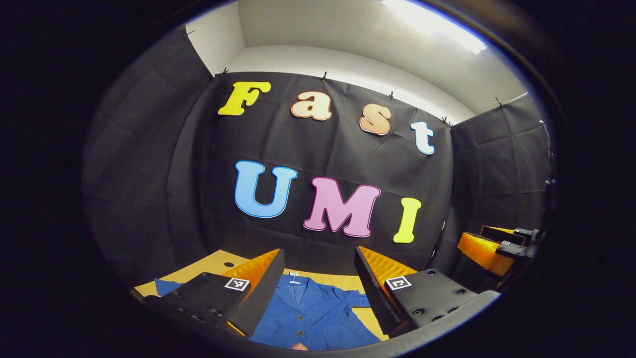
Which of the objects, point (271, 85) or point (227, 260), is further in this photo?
point (271, 85)

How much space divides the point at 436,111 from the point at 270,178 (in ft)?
4.76

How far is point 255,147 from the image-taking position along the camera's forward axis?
0.81 m

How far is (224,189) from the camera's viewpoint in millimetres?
796

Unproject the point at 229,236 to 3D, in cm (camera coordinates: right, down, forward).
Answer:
(-53.4, 36.2, 78.8)

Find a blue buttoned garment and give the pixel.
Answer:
(318, 313)

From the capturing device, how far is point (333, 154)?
2.681ft

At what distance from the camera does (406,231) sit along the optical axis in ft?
2.64

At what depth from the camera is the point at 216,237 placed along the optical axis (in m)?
0.78

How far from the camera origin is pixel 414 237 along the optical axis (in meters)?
0.81

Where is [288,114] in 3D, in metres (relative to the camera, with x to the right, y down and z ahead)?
(-0.175, -0.439, 0.818)

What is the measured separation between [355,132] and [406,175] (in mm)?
408

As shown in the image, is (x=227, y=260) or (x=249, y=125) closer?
(x=227, y=260)

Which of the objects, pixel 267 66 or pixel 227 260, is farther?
pixel 267 66

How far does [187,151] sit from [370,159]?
3.749ft

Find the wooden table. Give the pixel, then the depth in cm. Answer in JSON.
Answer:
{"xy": [203, 268], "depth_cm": 49.2}

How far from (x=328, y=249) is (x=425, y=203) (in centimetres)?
66.0

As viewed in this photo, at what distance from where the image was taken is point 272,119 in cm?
81.5

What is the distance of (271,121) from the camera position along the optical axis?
2.671 feet
